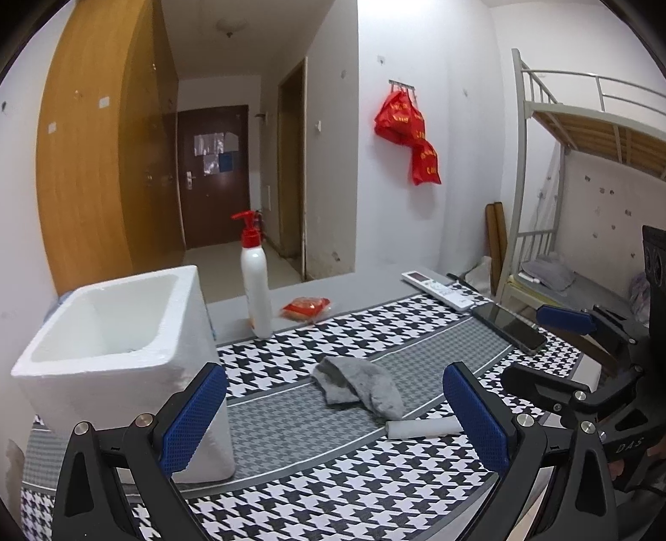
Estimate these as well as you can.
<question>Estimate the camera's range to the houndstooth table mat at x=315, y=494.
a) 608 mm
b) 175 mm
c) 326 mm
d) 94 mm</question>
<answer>b) 175 mm</answer>
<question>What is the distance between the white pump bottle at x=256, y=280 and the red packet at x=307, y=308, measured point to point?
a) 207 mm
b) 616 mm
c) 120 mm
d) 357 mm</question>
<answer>c) 120 mm</answer>
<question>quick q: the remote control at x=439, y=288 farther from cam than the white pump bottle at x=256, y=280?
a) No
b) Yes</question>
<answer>b) Yes</answer>
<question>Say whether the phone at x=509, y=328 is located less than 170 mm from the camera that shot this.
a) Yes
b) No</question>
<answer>b) No</answer>
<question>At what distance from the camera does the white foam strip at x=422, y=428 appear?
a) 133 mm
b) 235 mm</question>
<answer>b) 235 mm</answer>
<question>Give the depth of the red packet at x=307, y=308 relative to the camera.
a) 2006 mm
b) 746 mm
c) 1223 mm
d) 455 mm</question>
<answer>d) 455 mm</answer>
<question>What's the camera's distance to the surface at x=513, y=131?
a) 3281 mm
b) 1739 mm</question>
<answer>b) 1739 mm</answer>
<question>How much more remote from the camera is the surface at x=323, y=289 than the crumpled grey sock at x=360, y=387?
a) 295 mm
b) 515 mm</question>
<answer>a) 295 mm</answer>
